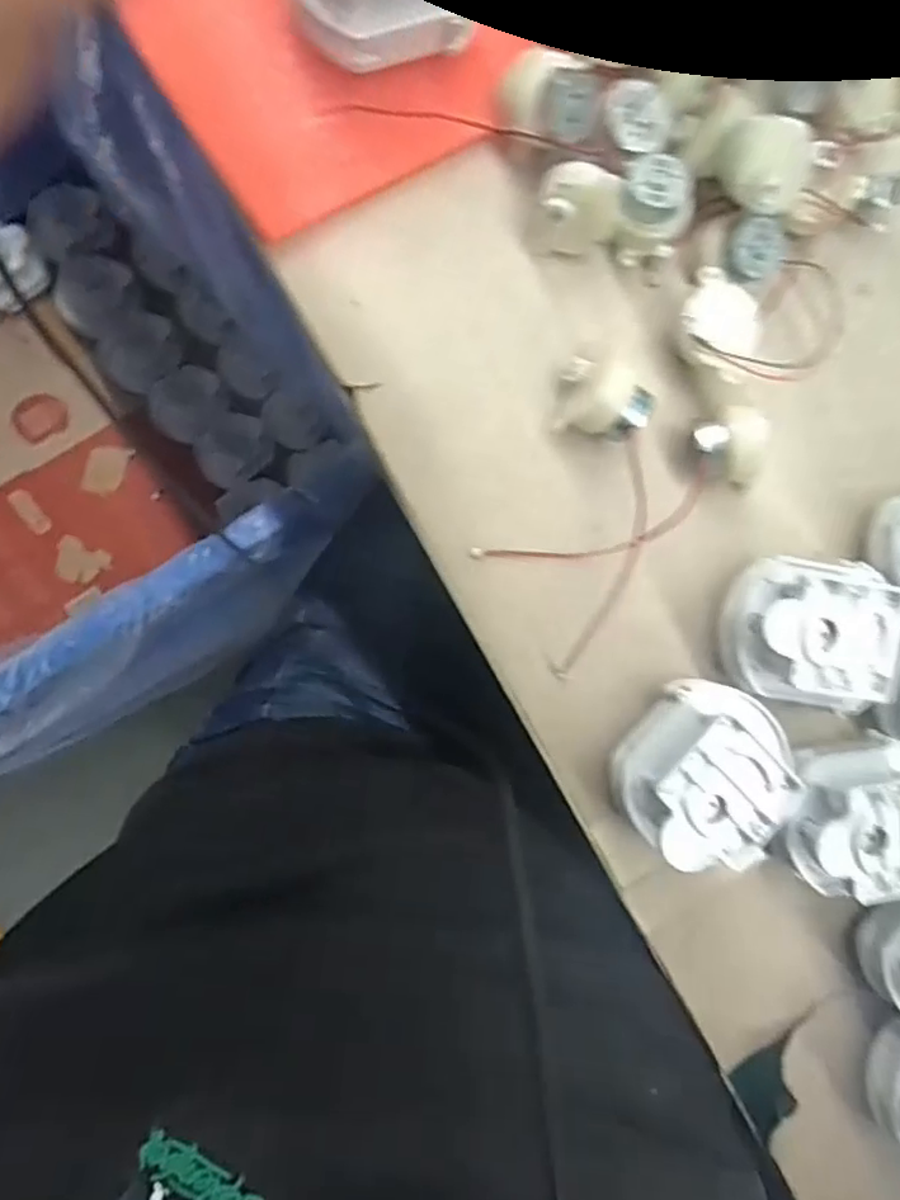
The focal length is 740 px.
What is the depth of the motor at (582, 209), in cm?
29.2
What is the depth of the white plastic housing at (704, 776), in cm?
29.9
